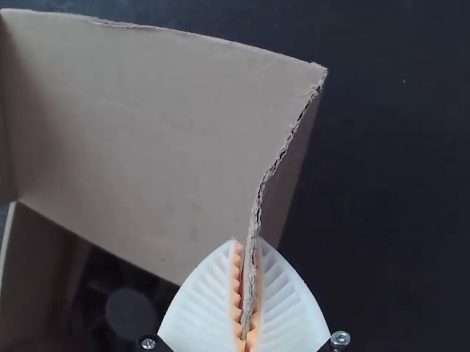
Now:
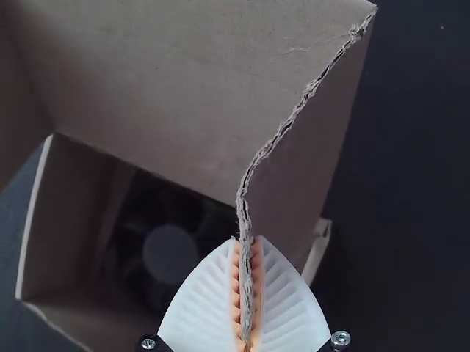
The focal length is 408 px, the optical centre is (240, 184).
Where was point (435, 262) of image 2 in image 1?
[389, 320]
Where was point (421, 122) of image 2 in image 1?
[377, 184]
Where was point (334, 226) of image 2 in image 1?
hidden
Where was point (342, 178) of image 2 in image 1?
[294, 243]
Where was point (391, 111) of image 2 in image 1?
[346, 175]
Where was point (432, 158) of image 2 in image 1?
[387, 220]
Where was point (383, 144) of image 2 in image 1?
[336, 209]
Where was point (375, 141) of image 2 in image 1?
[328, 206]
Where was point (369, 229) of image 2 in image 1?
[321, 292]
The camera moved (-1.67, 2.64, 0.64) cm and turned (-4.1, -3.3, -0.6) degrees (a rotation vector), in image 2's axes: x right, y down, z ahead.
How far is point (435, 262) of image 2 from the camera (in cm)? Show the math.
In image 1: (389, 320)
Lens distortion: too large to triangulate
Depth ≈ 25.3 cm
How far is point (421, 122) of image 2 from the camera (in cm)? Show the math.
In image 1: (377, 184)
Lens distortion: too large to triangulate
Depth ≈ 25.8 cm
